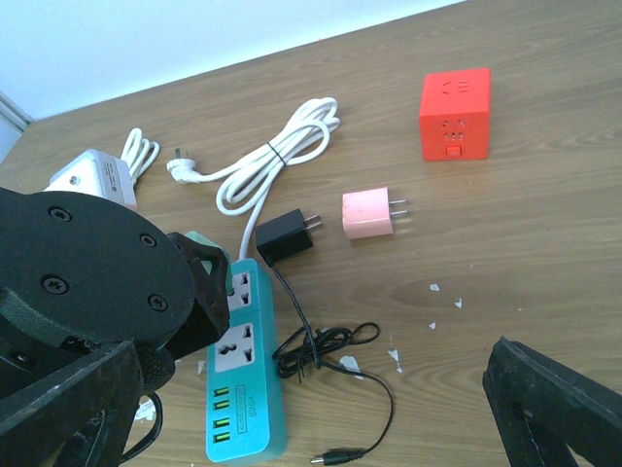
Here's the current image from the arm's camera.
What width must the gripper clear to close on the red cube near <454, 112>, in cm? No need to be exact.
Approximately 6cm
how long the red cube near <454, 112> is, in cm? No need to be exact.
Approximately 8cm
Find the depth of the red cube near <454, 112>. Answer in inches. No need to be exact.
Approximately 13in
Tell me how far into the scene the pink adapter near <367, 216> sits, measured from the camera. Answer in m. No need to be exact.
Approximately 0.33m
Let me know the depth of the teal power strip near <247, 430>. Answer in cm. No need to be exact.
Approximately 26cm
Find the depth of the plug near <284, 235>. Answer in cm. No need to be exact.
Approximately 35cm
